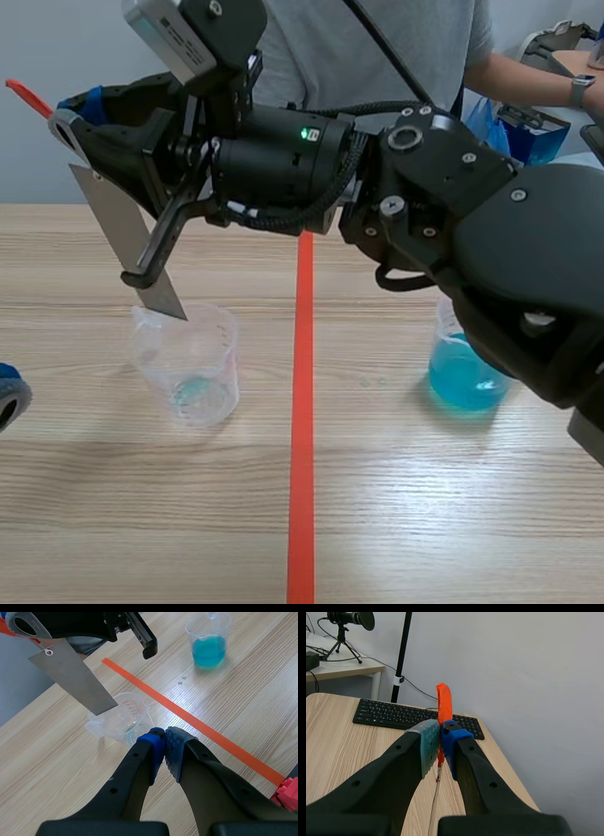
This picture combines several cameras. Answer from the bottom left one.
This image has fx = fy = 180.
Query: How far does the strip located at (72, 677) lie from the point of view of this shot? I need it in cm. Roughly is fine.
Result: Around 18 cm.
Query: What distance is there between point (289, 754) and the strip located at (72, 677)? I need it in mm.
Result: Around 347 mm.
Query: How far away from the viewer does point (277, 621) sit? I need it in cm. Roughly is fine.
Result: Around 45 cm.
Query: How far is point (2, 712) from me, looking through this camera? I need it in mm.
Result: Around 750 mm.
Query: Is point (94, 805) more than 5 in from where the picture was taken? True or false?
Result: False.
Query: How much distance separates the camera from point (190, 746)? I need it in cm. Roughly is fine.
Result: Around 10 cm.
